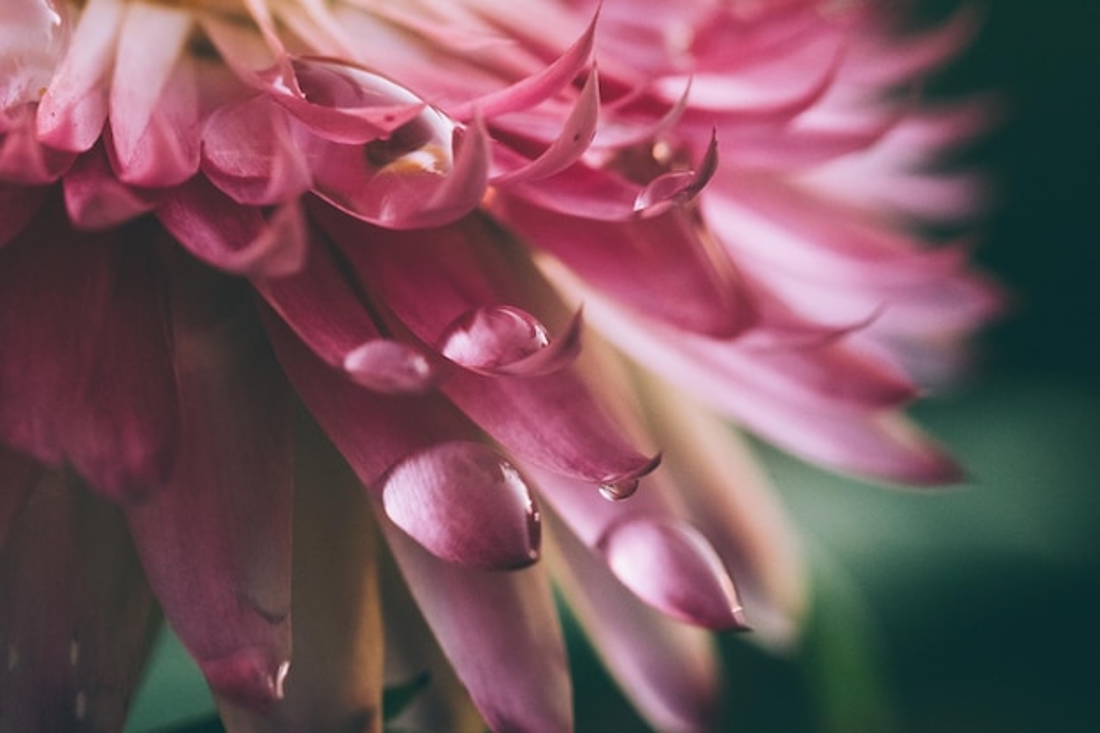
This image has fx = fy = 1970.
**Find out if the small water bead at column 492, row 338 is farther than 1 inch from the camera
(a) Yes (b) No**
(a) Yes

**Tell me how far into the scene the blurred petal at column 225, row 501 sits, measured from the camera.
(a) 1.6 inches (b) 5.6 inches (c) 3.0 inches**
(c) 3.0 inches

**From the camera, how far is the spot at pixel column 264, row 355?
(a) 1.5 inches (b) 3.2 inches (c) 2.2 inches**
(b) 3.2 inches

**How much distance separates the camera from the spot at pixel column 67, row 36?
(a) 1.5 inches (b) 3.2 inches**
(b) 3.2 inches

